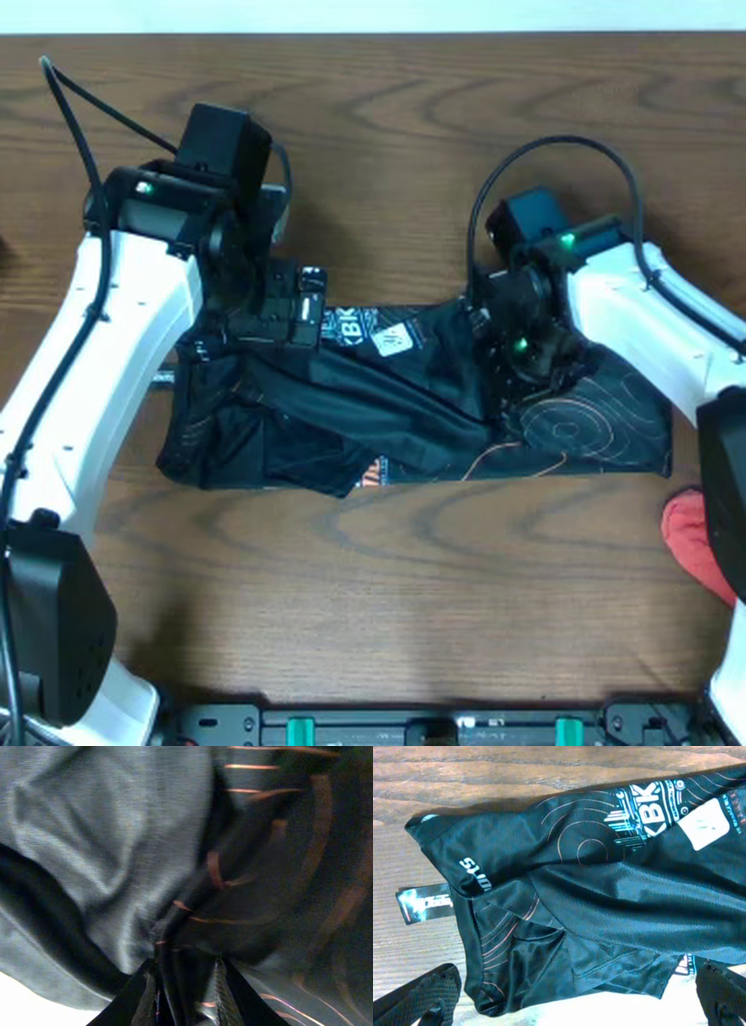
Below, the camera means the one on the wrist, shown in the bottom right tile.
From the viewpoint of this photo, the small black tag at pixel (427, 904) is 219 mm away.
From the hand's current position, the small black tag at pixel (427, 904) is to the left.
